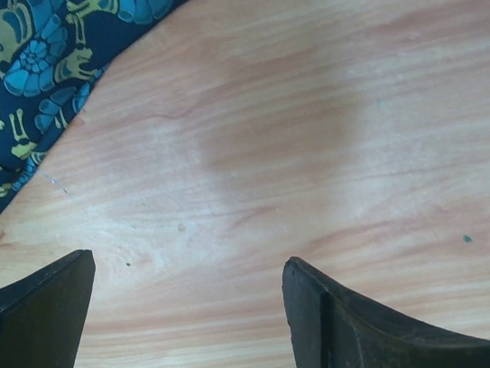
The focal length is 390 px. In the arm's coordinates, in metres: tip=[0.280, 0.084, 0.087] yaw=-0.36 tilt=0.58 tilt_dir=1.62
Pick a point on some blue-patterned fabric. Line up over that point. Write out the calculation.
Blue-patterned fabric: at (33, 48)
Spot straight below the gripper: (224, 201)
Error right in the picture ≈ -0.099 m
Error up in the picture ≈ 0.080 m
Picture right, in the arm's axes = (cos(yaw), sin(yaw)) = (cos(-0.36), sin(-0.36)) = (0.936, -0.352)
Picture up, in the arm's axes = (-sin(yaw), cos(yaw)) = (0.352, 0.936)
Move = error right * picture right + error up * picture up = -0.099 * (0.936, -0.352) + 0.080 * (0.352, 0.936) = (-0.065, 0.110) m
Target = tip + move = (0.280, 0.084) + (-0.065, 0.110) = (0.215, 0.194) m
Distance to move = sqrt((-0.065)^2 + 0.110^2) = 0.128 m
Lined up to begin with (within 0.02 m)? 0.128 >= 0.02, so no
